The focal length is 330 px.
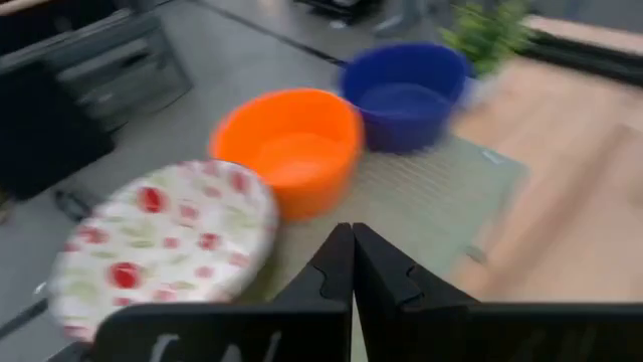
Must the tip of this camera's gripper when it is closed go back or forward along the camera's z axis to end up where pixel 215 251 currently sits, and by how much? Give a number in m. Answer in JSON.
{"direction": "forward", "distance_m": 0.116}

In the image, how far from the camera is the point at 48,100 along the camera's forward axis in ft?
5.80

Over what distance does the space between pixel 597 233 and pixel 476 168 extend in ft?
0.77

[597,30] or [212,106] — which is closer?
[597,30]

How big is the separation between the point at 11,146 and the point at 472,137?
2.25 m

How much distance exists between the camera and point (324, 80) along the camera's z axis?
2344mm

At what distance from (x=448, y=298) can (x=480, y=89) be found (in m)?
0.56

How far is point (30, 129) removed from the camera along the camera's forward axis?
1.75 meters

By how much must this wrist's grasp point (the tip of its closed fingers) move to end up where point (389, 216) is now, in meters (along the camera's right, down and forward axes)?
(0.042, 0.007, 0.152)

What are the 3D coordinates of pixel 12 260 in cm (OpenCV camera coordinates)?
(-153.9, 37.9, 159.0)

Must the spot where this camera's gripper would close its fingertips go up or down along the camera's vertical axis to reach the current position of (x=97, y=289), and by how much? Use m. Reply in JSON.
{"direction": "down", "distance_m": 0.040}

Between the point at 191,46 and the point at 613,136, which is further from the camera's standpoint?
the point at 191,46

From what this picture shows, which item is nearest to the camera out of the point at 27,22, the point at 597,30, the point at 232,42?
the point at 597,30

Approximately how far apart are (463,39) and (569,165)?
24.1cm

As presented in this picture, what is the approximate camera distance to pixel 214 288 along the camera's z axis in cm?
20.3

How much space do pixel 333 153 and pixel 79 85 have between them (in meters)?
2.64

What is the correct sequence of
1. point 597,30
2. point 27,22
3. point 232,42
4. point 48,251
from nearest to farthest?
point 597,30
point 48,251
point 27,22
point 232,42

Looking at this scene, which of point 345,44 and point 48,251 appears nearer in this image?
point 48,251

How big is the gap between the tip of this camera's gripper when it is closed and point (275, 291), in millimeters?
142

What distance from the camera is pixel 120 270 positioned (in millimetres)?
201

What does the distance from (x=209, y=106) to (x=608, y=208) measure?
230.8cm

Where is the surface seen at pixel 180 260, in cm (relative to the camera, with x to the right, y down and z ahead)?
(-10.0, 5.3, 22.5)

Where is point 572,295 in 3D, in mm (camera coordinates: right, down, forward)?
(265, 119, 344)

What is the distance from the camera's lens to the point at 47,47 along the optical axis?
6.432 ft

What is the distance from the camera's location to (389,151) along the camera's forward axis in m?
0.30

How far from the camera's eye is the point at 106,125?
2.29 m

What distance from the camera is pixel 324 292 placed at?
0.06 metres
